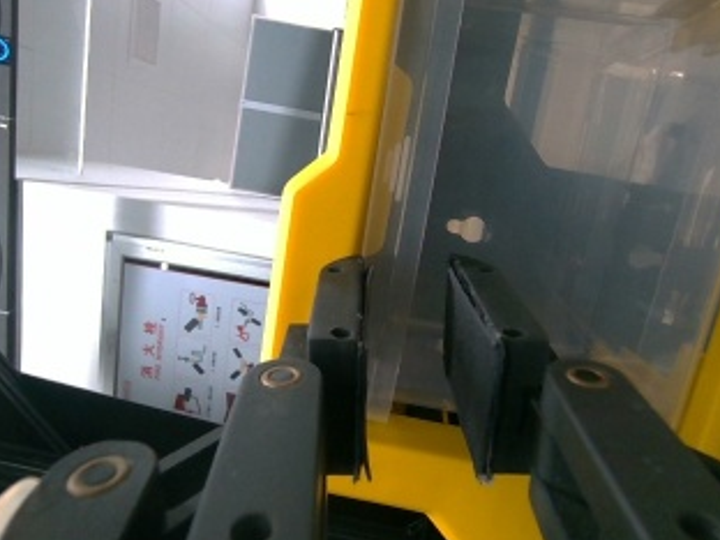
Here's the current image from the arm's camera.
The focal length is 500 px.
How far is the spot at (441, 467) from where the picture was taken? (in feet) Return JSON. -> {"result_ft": 0.4}
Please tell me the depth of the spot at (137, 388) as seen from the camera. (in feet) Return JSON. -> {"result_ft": 4.5}
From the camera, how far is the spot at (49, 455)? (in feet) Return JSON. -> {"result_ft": 3.9}
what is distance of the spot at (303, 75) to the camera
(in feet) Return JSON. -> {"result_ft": 6.0}
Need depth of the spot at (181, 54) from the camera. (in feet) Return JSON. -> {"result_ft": 6.9}
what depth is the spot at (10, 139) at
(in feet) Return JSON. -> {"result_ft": 4.2}
